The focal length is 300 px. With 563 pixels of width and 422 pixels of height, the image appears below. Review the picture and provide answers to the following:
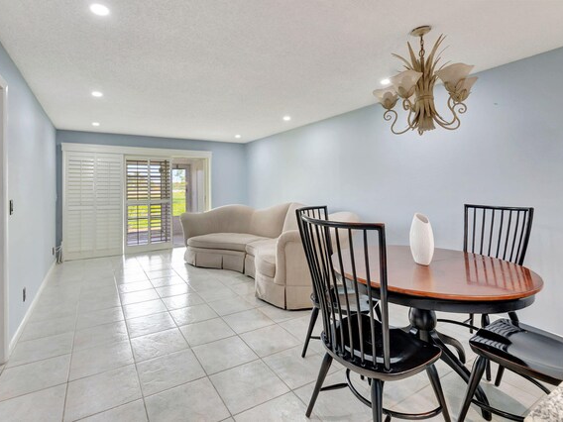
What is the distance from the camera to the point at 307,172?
205 inches

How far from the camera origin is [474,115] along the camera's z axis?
300cm

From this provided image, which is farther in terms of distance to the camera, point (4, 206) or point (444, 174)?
point (444, 174)

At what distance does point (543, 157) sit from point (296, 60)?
7.33ft

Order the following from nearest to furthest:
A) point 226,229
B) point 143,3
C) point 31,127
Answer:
point 143,3
point 31,127
point 226,229

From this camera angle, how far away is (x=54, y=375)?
194cm

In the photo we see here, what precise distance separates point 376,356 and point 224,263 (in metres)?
3.55

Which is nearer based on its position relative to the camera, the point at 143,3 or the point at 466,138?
the point at 143,3

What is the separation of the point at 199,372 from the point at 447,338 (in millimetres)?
1712

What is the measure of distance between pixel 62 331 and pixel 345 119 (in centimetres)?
416

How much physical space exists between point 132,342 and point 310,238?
186 centimetres

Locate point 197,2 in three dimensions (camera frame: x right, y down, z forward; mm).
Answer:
(-510, -1264, 1794)

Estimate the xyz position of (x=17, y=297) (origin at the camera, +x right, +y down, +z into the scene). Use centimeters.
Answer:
(-226, 74, 247)

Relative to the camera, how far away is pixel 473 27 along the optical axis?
2154 mm

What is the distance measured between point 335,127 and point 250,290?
2.72m

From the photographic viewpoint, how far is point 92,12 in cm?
187

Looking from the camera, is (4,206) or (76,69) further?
(76,69)

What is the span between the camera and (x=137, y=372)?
78.4 inches

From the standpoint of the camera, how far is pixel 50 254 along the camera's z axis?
444 cm

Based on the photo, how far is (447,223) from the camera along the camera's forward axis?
10.6ft

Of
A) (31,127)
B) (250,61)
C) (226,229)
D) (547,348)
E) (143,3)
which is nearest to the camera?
(547,348)

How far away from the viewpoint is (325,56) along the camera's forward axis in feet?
8.42

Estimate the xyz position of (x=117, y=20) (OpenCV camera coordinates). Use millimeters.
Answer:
(-1102, -1279, 1964)
